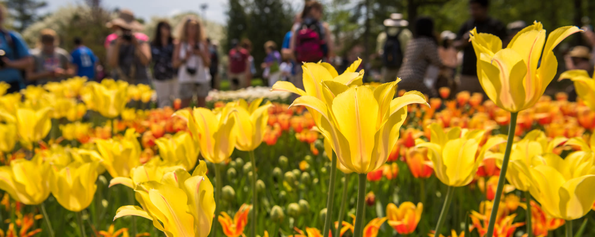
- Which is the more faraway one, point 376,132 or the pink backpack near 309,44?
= pink backpack near 309,44
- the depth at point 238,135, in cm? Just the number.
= 178.4
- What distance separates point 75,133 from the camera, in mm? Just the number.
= 2998
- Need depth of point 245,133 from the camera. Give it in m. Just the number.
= 1.787
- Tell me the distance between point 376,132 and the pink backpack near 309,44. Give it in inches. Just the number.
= 122.2
